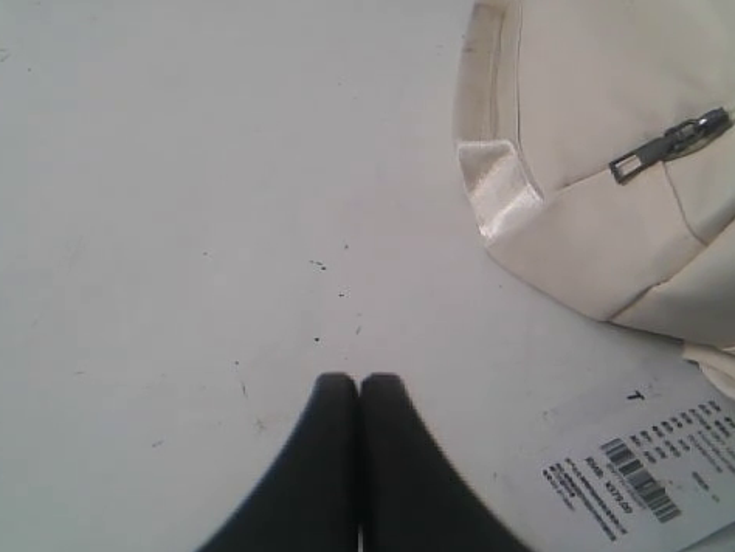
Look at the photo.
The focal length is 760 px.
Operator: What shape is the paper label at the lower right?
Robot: Flat and rectangular
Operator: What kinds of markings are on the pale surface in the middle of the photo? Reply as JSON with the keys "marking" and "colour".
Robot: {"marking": "small specks and scuffs", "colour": "dark"}
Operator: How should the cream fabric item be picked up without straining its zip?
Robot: Grip the fabric, not the zip pull
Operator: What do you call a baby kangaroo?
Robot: A joey
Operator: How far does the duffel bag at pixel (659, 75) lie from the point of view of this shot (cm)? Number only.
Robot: 20.0
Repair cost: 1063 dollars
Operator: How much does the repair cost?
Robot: The repair costs 1063 dollars.
